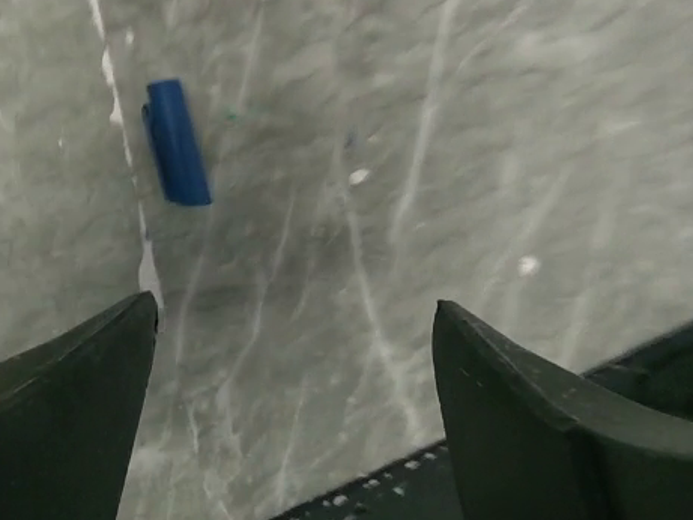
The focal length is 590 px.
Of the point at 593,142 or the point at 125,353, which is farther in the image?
the point at 593,142

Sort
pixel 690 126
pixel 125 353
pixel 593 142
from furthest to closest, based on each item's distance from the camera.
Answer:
pixel 690 126
pixel 593 142
pixel 125 353

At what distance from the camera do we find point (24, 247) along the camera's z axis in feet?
0.58

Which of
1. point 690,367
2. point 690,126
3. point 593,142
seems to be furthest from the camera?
point 690,367

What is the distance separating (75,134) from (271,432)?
5.32 inches

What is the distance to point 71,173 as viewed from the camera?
0.588ft

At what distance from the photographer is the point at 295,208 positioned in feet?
0.72

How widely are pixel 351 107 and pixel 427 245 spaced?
70 millimetres

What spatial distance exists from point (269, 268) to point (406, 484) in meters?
0.13

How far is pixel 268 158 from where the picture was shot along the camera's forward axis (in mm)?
210

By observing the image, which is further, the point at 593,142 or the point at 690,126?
the point at 690,126

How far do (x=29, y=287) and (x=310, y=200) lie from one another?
10.1 cm

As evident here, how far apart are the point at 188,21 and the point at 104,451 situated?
5.37 inches

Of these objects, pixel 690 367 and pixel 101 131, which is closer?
pixel 101 131

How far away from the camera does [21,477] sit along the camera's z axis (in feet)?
0.27

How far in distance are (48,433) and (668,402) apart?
1.190ft

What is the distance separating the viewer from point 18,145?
170mm

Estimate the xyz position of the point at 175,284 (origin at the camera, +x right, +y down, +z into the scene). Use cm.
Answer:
(-6.0, 0.9, 20.4)

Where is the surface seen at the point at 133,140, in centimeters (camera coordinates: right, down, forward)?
(-6.9, -3.9, 18.6)

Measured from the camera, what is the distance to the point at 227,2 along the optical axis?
0.19 metres

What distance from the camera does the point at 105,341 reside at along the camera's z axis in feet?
0.37

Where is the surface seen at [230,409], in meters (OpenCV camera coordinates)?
(-0.045, 0.057, 0.226)

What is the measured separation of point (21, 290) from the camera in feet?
0.59
